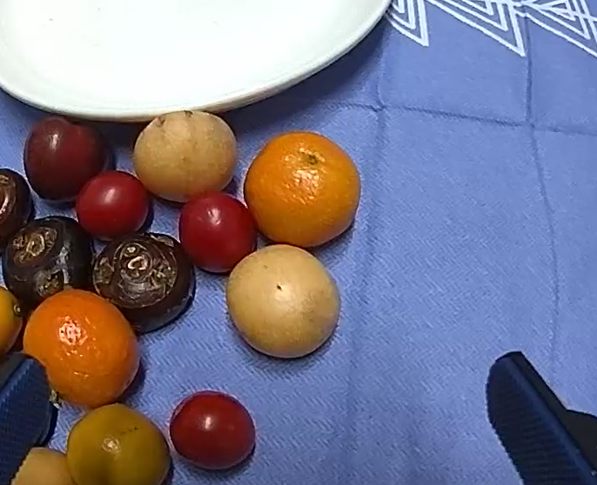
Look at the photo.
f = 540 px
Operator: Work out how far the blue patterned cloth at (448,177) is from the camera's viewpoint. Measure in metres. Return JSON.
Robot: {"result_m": 0.247}
